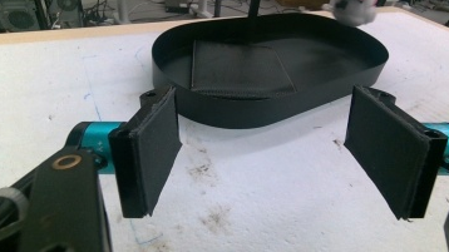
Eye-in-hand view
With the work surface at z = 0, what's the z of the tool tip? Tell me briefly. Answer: The tips are 8.5 cm up.
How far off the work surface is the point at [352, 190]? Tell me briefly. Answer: It's 0.0 cm up.
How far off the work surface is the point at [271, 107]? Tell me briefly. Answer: Its height is 2.1 cm.
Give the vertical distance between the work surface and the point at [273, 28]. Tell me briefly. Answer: Its height is 1.7 cm.
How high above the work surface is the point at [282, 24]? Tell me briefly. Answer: It's 2.1 cm up.
